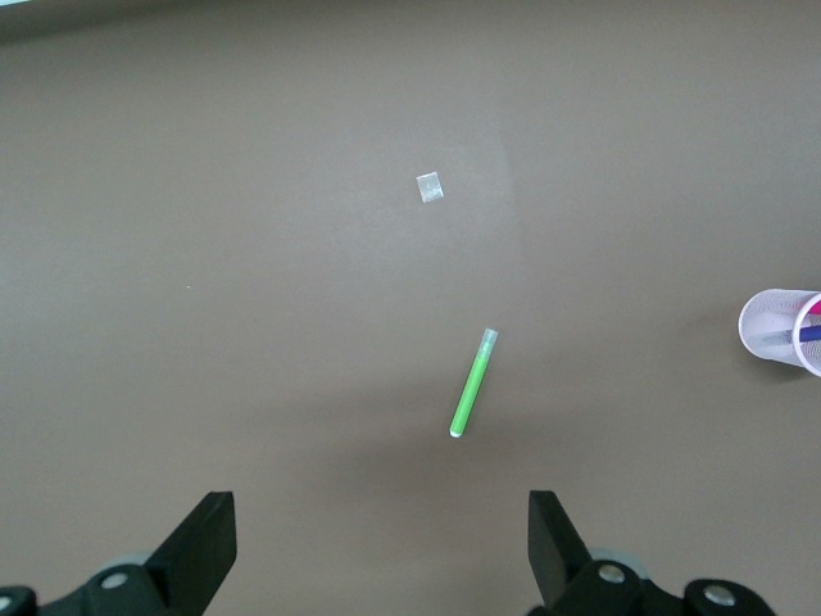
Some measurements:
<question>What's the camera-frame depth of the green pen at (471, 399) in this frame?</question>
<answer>It's roughly 57.2 cm from the lens.</answer>
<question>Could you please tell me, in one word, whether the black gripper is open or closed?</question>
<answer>Open</answer>
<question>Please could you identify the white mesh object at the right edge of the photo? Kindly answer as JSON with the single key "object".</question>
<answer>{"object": "cup"}</answer>
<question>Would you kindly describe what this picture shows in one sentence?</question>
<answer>A green pen and a small pale square lie on a plain grey-brown surface, with a white mesh cup holding pink and blue items at the right edge and two black gripper fingers at the bottom.</answer>
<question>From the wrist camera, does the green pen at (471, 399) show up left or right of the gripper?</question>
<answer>Right, as far as I can tell.</answer>
